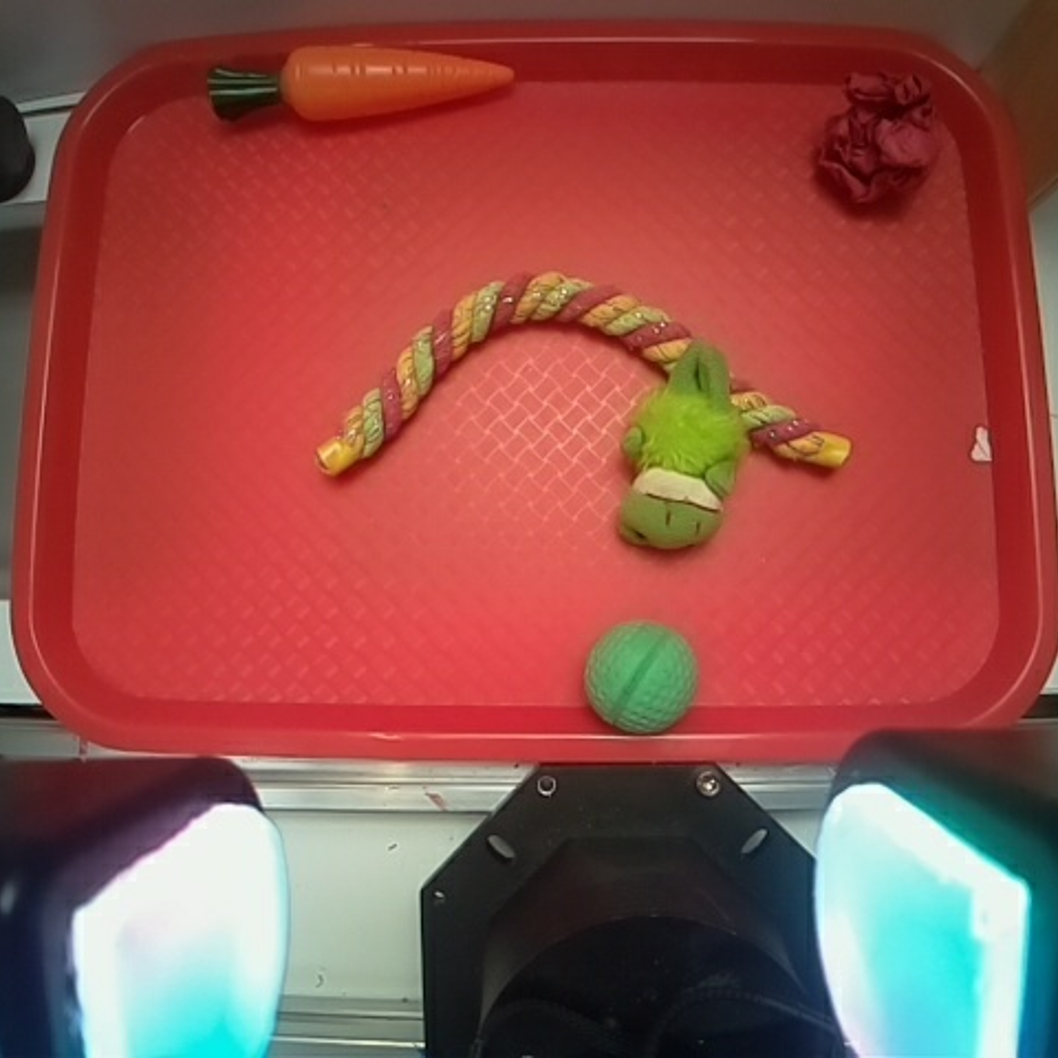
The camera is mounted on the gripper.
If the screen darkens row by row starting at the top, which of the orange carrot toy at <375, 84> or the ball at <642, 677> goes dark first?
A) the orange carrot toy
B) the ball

A

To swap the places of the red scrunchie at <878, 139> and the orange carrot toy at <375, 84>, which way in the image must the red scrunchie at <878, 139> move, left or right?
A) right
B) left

B

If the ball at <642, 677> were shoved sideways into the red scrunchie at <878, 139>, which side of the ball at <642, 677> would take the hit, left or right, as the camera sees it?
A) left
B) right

B

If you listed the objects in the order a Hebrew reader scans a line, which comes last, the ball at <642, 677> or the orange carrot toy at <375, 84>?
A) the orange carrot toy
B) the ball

A

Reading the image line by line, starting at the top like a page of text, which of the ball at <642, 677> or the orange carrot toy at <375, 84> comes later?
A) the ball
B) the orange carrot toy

A

